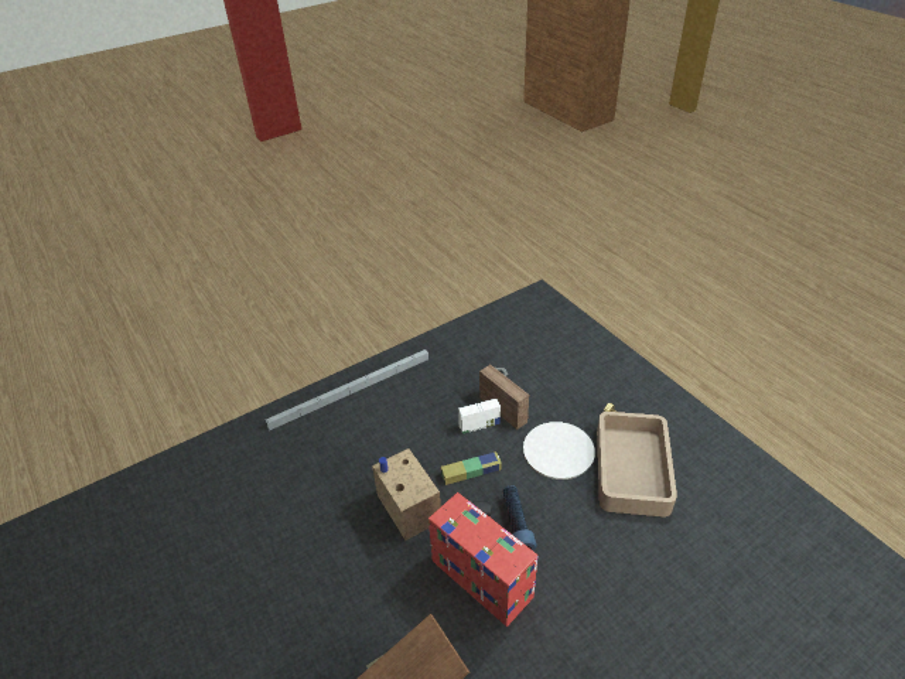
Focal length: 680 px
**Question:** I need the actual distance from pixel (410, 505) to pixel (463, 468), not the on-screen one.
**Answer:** 0.122 meters.

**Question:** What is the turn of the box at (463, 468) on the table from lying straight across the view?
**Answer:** 17 degrees.

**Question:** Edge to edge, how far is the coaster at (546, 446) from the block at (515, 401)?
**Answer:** 0.017 meters.

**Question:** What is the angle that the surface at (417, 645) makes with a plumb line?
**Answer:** 69 degrees.

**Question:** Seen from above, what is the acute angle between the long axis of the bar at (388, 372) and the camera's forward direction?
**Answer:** 60 degrees.

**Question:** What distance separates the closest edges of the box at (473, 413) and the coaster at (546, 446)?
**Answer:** 0.046 meters.

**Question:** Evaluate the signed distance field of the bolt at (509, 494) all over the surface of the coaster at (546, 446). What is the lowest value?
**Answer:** 0.051 meters.

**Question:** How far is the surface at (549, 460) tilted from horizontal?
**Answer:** 0 degrees.

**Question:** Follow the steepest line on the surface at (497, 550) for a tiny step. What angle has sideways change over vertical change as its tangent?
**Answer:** 90 degrees.

